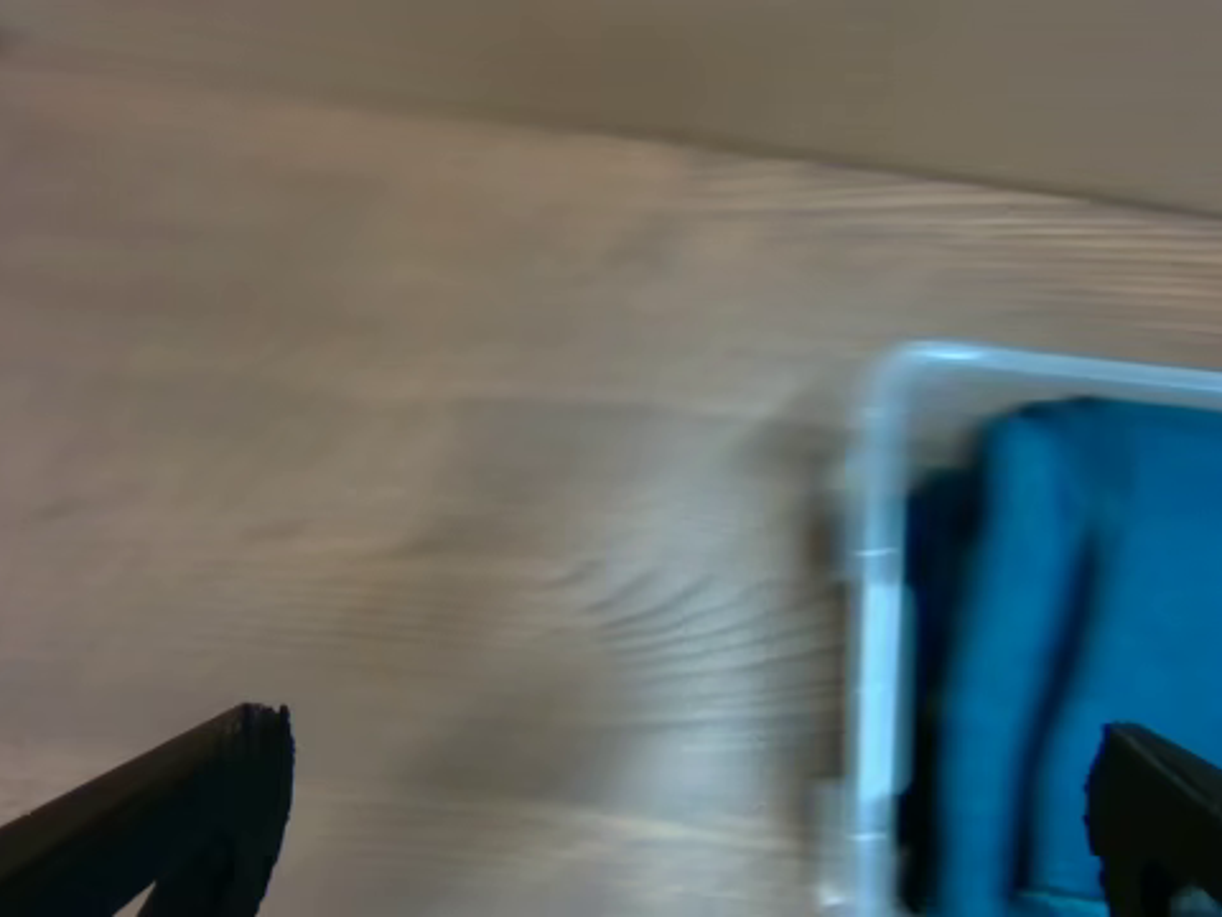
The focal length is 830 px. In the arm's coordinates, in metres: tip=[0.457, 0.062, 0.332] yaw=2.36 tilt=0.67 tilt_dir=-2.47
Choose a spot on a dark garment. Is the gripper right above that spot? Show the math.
Dark garment: pixel (1205, 574)
Going straight down, the gripper lands at: (622, 662)
Offset right in the image ≈ 0.216 m
Offset up in the image ≈ 0.037 m
Image right, in the arm's axes = (cos(yaw), sin(yaw)) = (cos(2.36), sin(2.36)) = (-0.710, 0.704)
Image up, in the arm's axes = (-sin(yaw), cos(yaw)) = (-0.704, -0.710)
Move = offset right × image right + offset up × image up = 0.216 × (-0.710, 0.704) + 0.037 × (-0.704, -0.710) = (-0.179, 0.126) m
Target = tip + move = (0.457, 0.062) + (-0.179, 0.126) = (0.278, 0.188) m
Distance to move = √((-0.179)² + 0.126²) = 0.219 m
Lined up (within 0.02 m)? 0.219 ≥ 0.02, so no
